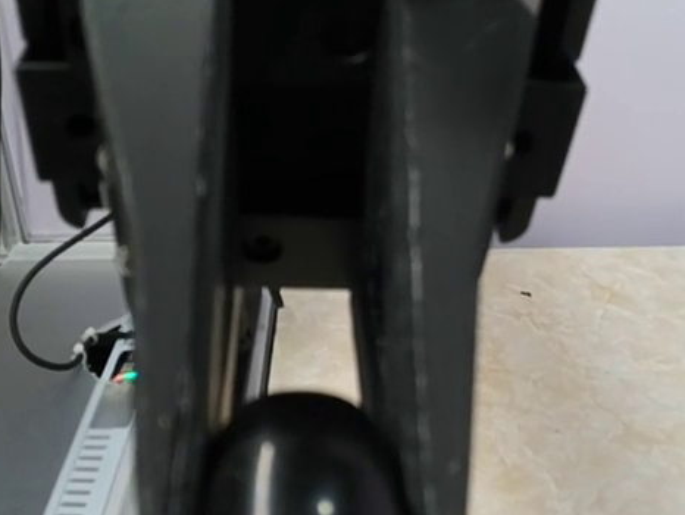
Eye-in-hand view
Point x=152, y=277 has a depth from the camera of 82 mm.
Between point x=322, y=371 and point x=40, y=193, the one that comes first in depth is point x=322, y=371.
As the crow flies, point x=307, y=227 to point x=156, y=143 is 47 mm.
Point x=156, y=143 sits 91 mm from the camera.
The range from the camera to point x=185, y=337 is 79 mm.
